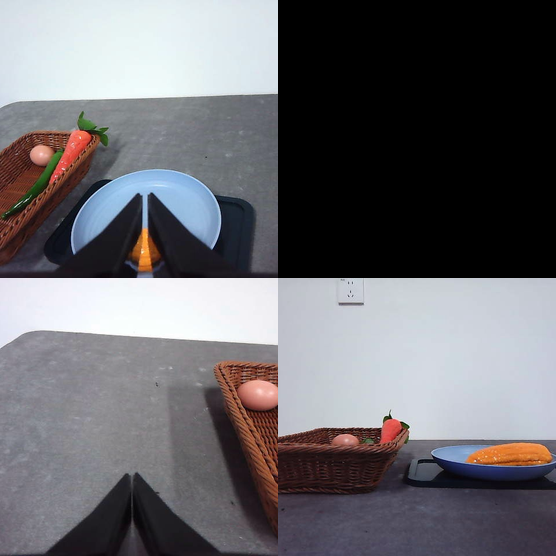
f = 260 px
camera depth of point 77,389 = 439 mm
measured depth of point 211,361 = 588 mm
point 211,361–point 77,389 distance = 312 mm
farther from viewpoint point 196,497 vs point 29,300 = point 29,300
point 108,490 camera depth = 263 mm
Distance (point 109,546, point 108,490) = 196 mm
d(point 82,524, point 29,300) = 727 mm
